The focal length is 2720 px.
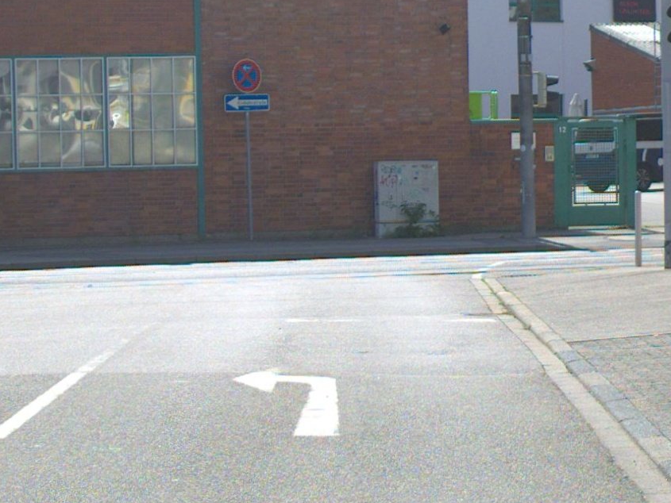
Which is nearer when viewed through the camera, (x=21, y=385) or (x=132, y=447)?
(x=132, y=447)

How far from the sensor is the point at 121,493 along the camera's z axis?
12.0 meters

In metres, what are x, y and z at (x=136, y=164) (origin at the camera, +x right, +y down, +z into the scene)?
(-3.56, -1.54, 48.70)

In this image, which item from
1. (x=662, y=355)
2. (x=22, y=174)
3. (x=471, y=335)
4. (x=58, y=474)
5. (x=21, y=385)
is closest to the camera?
(x=58, y=474)

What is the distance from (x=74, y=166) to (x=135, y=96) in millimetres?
1654

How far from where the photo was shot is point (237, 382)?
17.4 meters

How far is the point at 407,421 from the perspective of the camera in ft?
49.2

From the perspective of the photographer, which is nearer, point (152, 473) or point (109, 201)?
point (152, 473)

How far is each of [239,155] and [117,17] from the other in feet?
10.8

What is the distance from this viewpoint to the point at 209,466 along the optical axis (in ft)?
42.7

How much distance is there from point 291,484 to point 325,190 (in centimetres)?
3722

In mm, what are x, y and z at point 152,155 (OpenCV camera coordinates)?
(-3264, -1697, 48762)

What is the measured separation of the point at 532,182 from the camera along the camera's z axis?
5011 centimetres

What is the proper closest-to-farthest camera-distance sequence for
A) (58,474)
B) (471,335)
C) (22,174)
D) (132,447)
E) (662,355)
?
(58,474) < (132,447) < (662,355) < (471,335) < (22,174)

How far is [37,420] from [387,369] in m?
4.20

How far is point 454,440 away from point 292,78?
3527 centimetres

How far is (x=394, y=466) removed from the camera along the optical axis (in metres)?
13.0

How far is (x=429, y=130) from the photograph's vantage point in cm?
4971

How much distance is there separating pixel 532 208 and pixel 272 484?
3816 cm

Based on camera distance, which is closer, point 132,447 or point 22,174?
point 132,447

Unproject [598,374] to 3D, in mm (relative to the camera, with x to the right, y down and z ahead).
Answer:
(1756, 816, 18158)

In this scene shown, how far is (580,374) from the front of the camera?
18.2 metres

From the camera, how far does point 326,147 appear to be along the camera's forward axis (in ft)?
162
